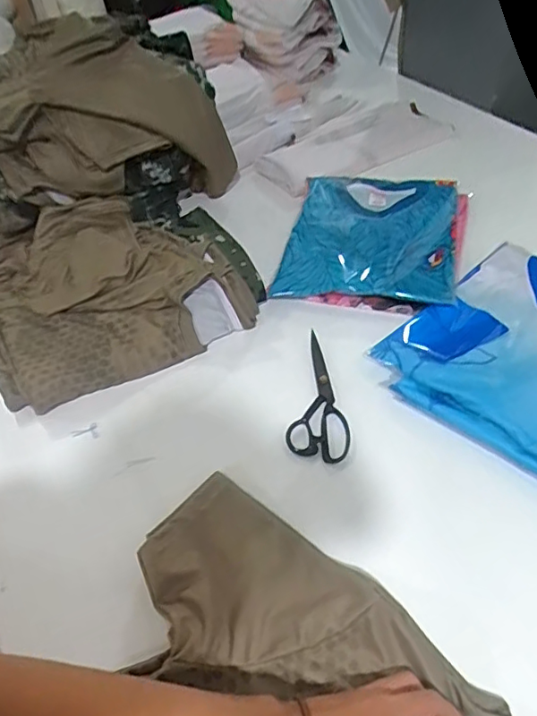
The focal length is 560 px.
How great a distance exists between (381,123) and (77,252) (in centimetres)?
68.7

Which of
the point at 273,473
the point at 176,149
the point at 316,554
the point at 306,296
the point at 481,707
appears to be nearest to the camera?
the point at 481,707

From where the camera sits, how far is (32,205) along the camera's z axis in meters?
0.92

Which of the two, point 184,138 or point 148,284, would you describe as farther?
point 184,138

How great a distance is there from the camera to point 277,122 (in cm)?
115.1

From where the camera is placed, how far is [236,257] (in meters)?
0.85

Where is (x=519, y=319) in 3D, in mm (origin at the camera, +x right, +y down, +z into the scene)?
(335, -51, 750)

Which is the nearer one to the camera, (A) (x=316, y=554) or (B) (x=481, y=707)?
(B) (x=481, y=707)

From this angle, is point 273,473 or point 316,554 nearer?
point 316,554

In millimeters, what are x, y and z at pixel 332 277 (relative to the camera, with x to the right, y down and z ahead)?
(97, -121, 852)

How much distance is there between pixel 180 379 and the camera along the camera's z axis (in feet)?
2.59

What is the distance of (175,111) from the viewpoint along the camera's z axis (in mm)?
1059

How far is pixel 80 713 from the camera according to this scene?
36.2cm

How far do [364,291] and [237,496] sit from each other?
368mm

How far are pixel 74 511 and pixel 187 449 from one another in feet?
0.49

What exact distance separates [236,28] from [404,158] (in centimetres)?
64.9

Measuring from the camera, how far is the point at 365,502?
0.65 metres

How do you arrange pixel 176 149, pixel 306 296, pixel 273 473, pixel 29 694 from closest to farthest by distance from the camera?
pixel 29 694
pixel 273 473
pixel 306 296
pixel 176 149

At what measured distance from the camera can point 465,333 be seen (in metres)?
0.76

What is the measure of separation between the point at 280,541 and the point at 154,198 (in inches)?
26.37

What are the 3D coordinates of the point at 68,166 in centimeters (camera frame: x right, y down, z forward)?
(-33.0, -31.5, 92.6)

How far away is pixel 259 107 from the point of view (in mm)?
1214

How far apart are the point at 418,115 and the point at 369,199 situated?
0.33 metres
